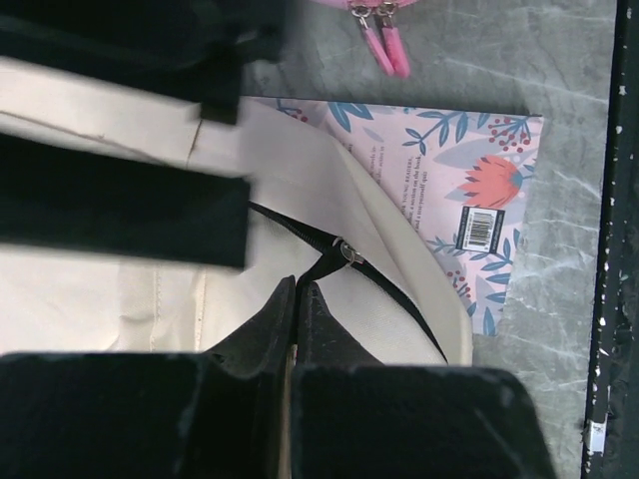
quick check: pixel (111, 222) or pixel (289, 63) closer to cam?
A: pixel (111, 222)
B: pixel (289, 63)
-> A
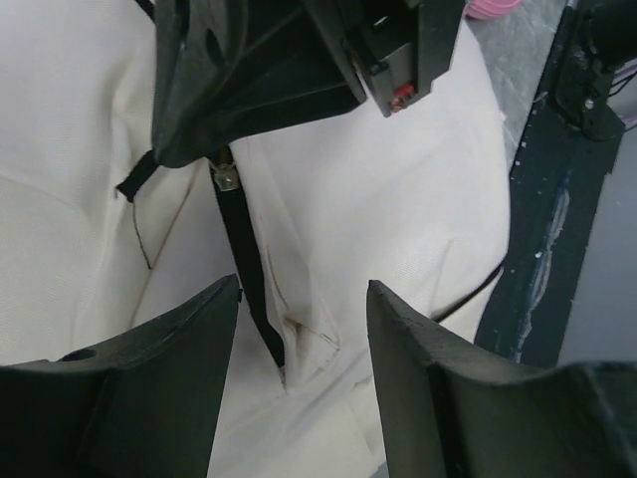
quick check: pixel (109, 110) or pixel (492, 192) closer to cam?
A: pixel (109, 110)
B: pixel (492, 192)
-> A
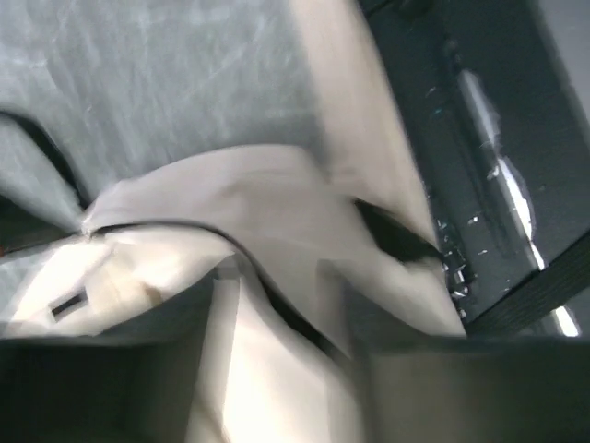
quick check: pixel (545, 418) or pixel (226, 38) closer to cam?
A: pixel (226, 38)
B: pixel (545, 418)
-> B
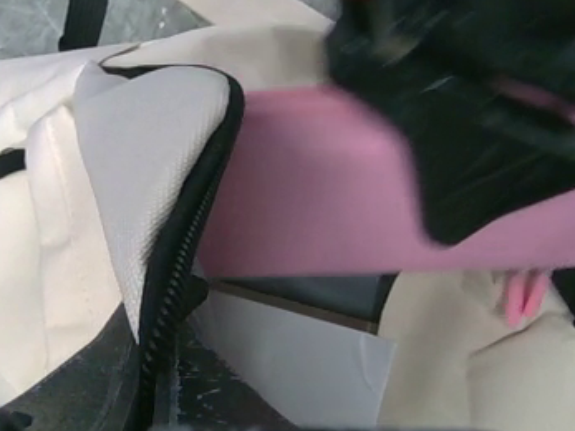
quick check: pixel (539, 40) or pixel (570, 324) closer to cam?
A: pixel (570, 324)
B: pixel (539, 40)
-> B
